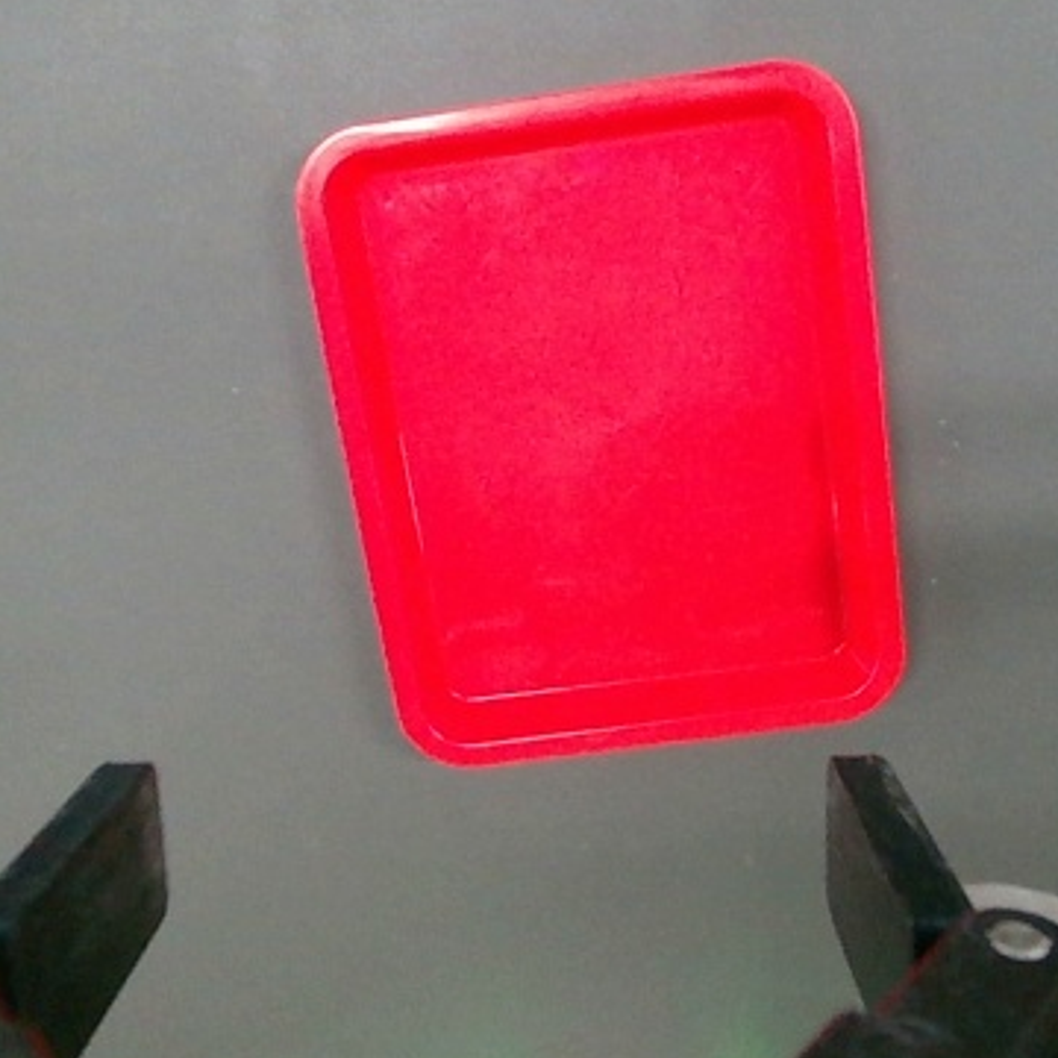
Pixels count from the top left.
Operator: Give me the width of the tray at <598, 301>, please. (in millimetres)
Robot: About 266 mm across.
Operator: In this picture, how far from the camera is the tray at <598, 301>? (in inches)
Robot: It's about 22.6 in away.
